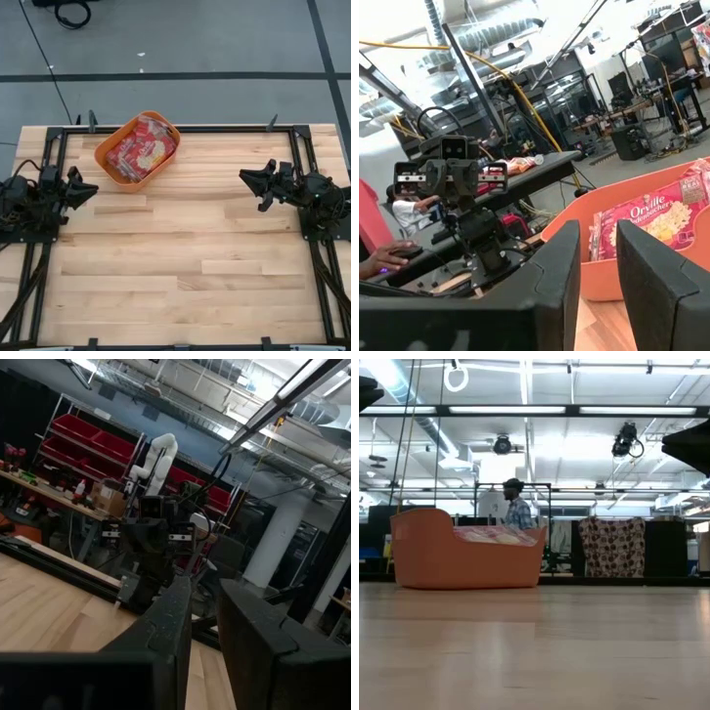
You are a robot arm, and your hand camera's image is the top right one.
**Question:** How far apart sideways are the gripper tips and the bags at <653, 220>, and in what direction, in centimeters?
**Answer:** 9.8 right

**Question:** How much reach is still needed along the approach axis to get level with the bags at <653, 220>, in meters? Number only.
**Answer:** 0.286

